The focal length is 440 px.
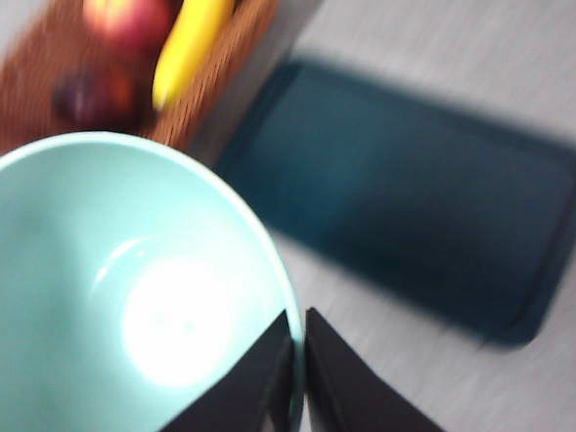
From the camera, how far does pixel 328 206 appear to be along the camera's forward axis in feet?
1.12

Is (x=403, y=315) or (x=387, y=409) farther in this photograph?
(x=403, y=315)

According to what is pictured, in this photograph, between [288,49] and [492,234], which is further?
[288,49]

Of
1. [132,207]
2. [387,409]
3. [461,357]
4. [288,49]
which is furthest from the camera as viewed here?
[288,49]

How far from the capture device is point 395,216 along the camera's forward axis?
1.074 ft

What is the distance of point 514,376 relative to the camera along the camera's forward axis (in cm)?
28.1

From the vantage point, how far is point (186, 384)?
0.535ft

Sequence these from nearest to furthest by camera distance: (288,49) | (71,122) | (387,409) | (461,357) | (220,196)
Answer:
(387,409) < (220,196) < (461,357) < (71,122) < (288,49)

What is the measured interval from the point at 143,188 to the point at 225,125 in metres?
0.25

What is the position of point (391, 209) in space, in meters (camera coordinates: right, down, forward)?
(0.078, -0.005, 0.330)

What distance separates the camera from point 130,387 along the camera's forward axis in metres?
0.17

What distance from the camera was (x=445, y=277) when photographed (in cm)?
30.5

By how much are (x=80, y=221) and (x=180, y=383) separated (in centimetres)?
6.9

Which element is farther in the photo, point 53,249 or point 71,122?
point 71,122

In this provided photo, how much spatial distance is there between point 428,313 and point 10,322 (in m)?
0.24

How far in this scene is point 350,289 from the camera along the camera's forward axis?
1.052ft

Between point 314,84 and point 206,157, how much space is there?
0.11m

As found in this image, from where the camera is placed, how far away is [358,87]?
0.37 metres

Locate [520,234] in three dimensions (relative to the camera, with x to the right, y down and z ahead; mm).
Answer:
(161, 13, 303)

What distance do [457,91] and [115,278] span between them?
29.6 cm

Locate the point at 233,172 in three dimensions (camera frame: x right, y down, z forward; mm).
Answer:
(-46, -36, 369)

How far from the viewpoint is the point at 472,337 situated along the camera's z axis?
292 mm

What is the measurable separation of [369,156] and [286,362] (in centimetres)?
27.0
